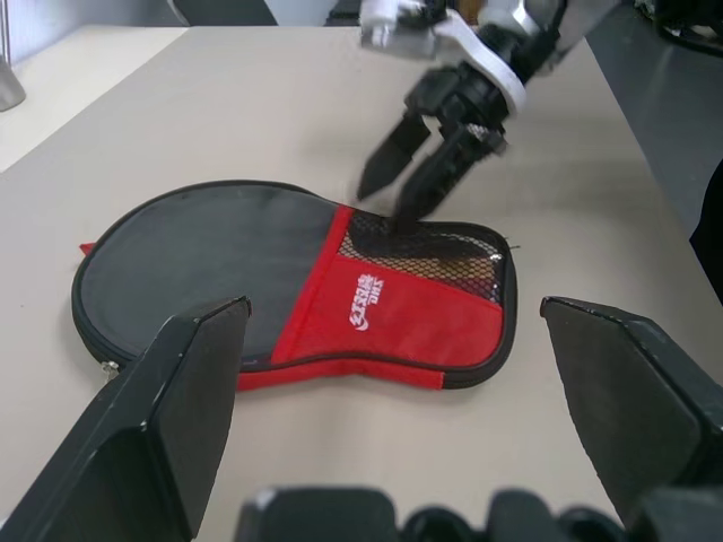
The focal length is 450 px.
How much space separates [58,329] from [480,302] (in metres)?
0.254

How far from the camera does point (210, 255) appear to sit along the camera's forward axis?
0.990ft

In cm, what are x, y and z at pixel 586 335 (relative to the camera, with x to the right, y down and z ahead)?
(4.3, 1.2, 8.6)

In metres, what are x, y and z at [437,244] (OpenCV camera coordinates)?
(0.049, -0.019, 0.295)

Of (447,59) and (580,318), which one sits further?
(447,59)

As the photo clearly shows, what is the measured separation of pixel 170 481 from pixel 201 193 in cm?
31.6

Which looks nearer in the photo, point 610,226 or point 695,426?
point 695,426

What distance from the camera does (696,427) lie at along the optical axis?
0.060 m

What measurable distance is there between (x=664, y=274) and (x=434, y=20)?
0.687ft

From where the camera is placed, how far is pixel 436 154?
27.9cm

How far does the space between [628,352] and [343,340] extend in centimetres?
18.0

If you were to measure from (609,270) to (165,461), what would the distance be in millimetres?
294

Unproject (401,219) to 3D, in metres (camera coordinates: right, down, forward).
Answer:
(0.026, -0.035, 0.296)

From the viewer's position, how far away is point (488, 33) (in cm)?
27.2

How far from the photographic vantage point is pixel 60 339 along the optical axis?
0.884ft

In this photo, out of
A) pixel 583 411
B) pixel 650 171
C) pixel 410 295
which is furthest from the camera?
pixel 650 171

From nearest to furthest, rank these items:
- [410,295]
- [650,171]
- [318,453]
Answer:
[318,453], [410,295], [650,171]

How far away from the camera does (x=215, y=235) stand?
31.5cm

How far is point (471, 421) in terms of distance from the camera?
221mm

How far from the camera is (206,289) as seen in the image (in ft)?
0.918

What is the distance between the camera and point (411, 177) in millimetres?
286

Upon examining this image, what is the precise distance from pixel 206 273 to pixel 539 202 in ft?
0.796

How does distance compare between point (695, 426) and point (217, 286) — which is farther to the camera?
point (217, 286)
